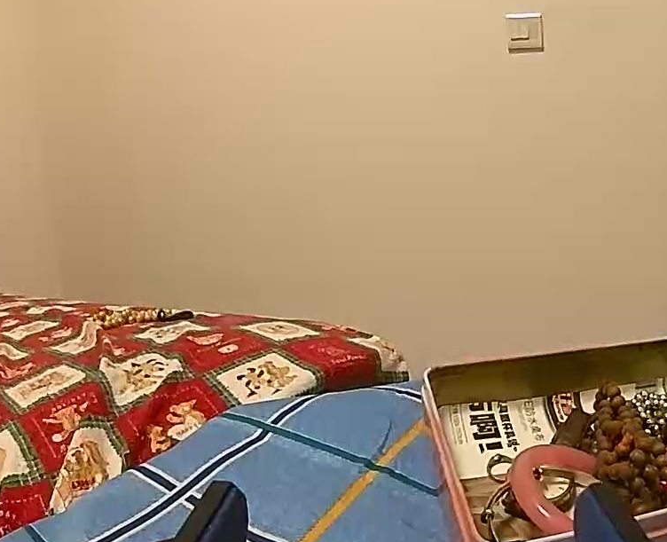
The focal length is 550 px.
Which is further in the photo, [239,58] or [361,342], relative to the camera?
[239,58]

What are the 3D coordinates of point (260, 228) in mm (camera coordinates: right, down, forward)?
(-222, -131, 1646)

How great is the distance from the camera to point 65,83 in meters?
1.947

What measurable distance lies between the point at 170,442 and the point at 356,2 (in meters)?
1.303

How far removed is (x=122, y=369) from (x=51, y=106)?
2020 mm

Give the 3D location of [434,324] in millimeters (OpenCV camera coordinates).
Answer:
(272, 143, 1456)

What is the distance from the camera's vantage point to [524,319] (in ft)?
4.369

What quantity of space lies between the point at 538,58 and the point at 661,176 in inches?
15.71

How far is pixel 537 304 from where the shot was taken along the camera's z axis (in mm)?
1306

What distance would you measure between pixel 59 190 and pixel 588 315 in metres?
2.028

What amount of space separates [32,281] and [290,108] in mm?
1421

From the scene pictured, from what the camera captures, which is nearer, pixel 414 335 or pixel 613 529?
pixel 613 529

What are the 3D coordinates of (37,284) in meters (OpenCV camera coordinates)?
(-1.356, 0.017, 2.236)

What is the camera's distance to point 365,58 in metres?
1.373

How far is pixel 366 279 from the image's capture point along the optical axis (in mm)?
1521

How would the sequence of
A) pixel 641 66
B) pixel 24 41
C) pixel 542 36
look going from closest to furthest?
1. pixel 641 66
2. pixel 542 36
3. pixel 24 41

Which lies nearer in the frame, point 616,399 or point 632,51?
point 616,399

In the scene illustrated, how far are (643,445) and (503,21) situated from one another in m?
1.230

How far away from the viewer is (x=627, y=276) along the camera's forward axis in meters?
1.178

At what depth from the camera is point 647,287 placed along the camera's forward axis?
3.804ft

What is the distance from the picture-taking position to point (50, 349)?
0.588 metres

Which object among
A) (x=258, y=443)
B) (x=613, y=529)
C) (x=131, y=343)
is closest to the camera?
(x=613, y=529)

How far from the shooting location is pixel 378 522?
24.7cm
